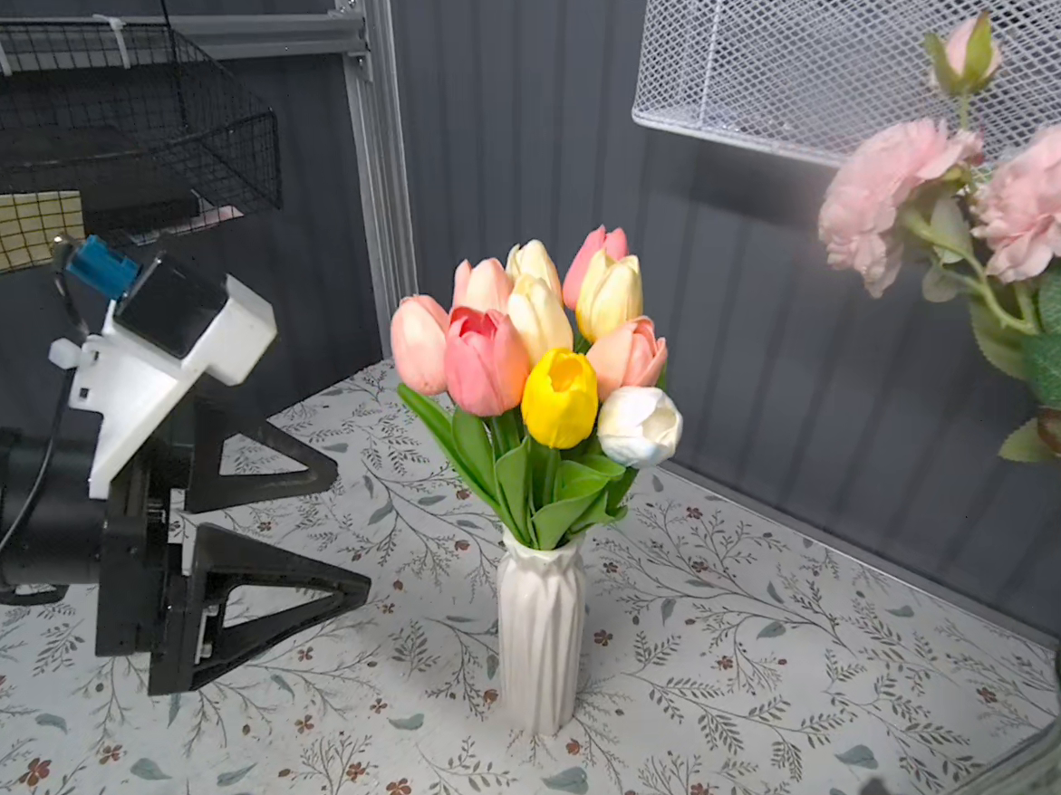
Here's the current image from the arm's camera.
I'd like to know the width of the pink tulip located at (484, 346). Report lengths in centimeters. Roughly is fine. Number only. 4
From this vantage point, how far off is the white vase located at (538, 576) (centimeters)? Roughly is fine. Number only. 38
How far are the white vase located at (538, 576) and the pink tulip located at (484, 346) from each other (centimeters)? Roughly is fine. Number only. 17
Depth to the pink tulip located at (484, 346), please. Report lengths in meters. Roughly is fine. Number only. 0.25
